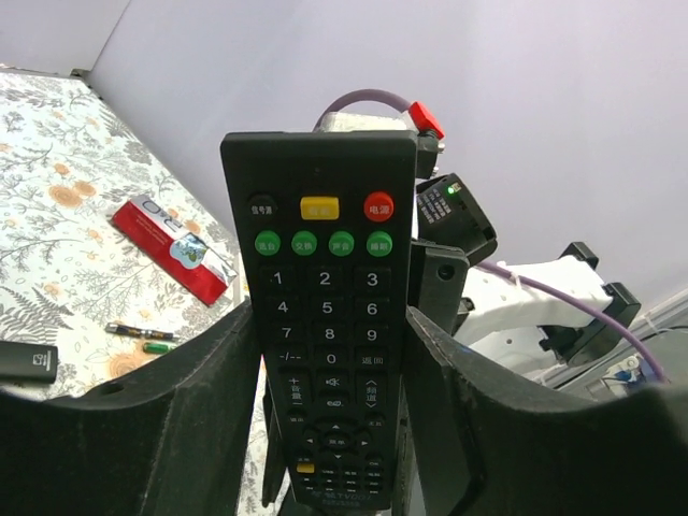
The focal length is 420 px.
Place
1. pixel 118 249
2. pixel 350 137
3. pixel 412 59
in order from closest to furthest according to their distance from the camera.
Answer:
1. pixel 350 137
2. pixel 118 249
3. pixel 412 59

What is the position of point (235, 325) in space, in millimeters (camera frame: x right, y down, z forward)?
(-28, 18, 118)

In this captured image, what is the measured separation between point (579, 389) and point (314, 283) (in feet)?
2.242

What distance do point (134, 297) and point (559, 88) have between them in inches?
27.24

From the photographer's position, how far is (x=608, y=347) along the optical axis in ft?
1.537

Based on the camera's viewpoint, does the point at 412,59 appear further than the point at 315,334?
Yes

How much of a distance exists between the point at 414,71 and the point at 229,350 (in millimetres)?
692

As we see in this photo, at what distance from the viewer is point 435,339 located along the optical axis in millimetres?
108

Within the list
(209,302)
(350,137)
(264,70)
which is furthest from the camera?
(264,70)

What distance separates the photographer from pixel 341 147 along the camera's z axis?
0.326 ft

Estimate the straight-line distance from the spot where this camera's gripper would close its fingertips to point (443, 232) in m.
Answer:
0.157

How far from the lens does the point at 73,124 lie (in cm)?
66.7

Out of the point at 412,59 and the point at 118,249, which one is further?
the point at 412,59

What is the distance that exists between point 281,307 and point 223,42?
76.1cm

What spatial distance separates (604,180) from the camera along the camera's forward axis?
26.59 inches

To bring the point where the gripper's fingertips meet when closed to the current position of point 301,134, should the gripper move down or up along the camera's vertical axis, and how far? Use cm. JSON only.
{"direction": "up", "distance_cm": 4.8}

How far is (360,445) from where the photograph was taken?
15.7cm

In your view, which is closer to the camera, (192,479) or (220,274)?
(192,479)

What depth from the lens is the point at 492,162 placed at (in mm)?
705

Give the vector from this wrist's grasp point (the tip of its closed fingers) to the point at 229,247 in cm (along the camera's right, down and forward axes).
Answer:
(-19.2, -4.4, 61.8)

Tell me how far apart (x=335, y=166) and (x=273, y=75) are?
28.28 inches

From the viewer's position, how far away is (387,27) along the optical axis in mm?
680

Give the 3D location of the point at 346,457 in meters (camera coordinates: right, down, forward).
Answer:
(0.004, 0.075, 0.161)

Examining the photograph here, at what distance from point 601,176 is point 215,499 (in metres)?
0.763

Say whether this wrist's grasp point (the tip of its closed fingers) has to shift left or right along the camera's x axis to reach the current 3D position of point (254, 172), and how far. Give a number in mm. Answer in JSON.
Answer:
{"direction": "left", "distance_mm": 19}

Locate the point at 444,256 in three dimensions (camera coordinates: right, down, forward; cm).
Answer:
(5.3, -0.3, 20.5)

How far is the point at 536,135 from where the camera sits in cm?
67.8
